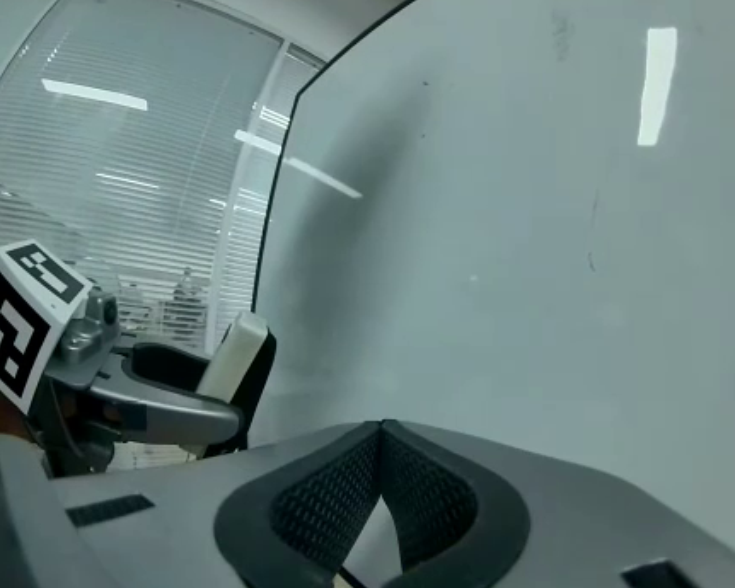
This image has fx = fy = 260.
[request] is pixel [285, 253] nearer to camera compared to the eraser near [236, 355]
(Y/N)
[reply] N
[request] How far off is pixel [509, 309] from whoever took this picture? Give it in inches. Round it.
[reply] Looks like 6 in.
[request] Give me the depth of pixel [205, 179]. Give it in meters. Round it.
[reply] It's 0.83 m away.
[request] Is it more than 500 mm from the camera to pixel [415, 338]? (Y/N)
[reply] N
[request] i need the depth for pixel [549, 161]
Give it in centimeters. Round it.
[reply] 14 cm.
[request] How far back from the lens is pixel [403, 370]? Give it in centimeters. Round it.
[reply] Depth: 23 cm.
